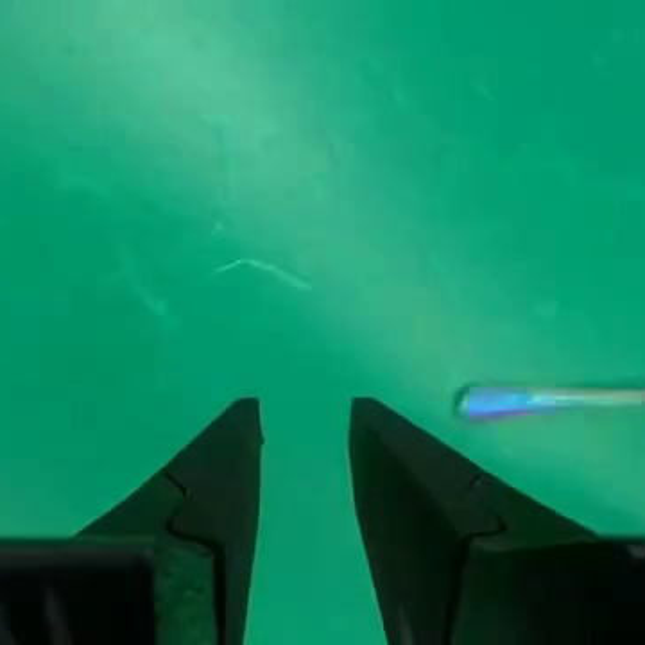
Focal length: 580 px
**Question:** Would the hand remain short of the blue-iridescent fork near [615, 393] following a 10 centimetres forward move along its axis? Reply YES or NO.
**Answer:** YES

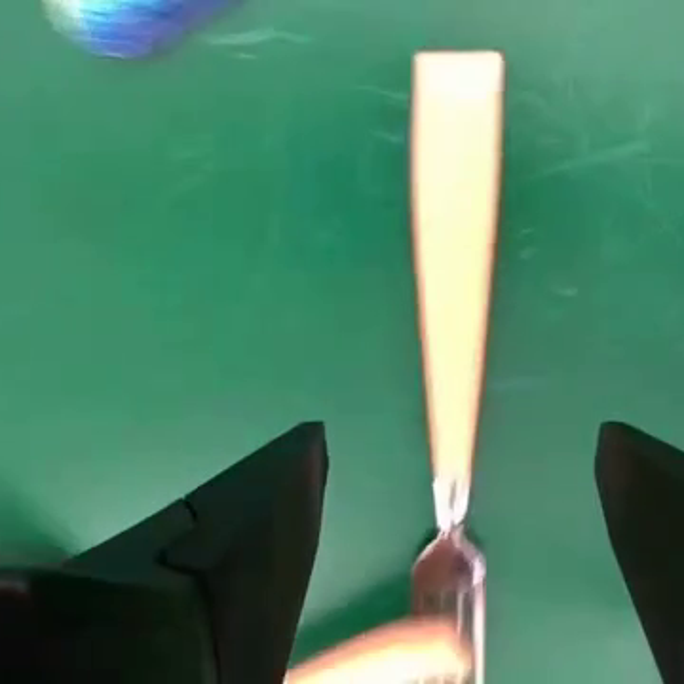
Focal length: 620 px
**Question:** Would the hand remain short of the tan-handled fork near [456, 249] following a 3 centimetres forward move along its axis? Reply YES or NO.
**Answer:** YES

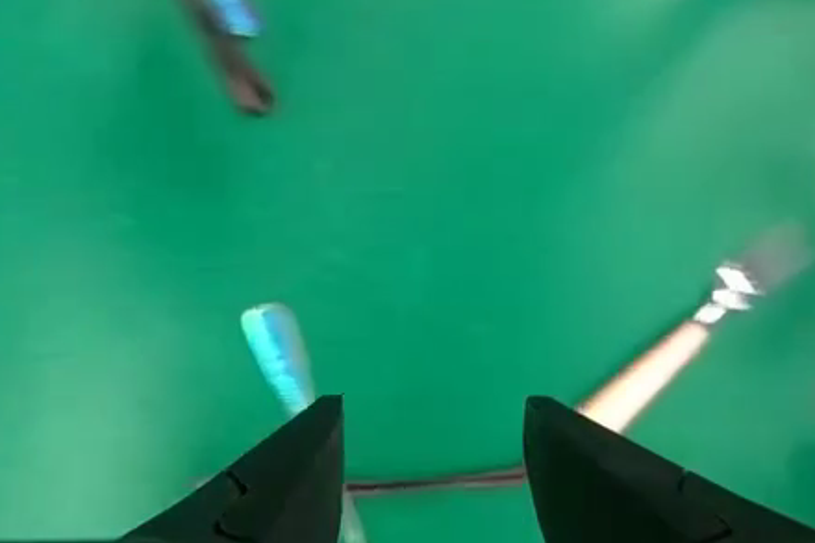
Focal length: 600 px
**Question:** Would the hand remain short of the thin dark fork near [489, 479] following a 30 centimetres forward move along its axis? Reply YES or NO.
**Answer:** NO

